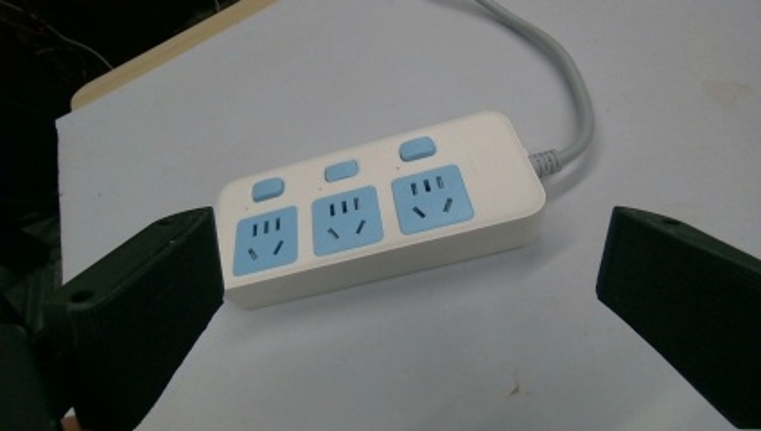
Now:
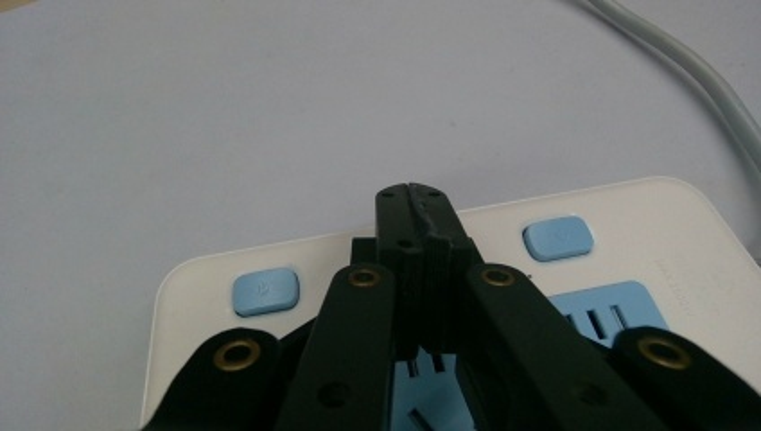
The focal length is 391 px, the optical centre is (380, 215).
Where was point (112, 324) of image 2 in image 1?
hidden
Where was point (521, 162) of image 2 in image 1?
[432, 121]
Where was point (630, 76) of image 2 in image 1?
[515, 58]
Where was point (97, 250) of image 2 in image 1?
[190, 195]
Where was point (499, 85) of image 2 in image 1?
[426, 76]
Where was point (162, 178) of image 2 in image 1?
[223, 155]
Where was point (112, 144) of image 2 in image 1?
[196, 141]
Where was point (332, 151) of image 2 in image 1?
[319, 129]
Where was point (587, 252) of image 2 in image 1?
[432, 154]
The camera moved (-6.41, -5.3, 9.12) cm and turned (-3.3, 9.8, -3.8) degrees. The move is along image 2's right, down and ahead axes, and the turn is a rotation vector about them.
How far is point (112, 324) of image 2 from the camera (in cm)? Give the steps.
Same point in image 1: hidden, so can't triangulate
Depth: about 13.8 cm
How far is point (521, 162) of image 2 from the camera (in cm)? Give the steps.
Same point in image 1: (432, 121)
Lens distortion: small
Without the rotation = (432, 121) rotated by (3.3, -9.8, 3.8) degrees = (372, 99)
Parallax in x = 372 - 521 = -149 px
Pixels from centre = 372 - 380 = -8 px
Depth = (focal length * move right - pixels from centre * move ahead) / parallax = (391 * (-6.41) - (-8) * 9.12) / (-149) = (-2506.31 - (-72.96)) / (-149) = -2433.35 / (-149) = 16.3 cm
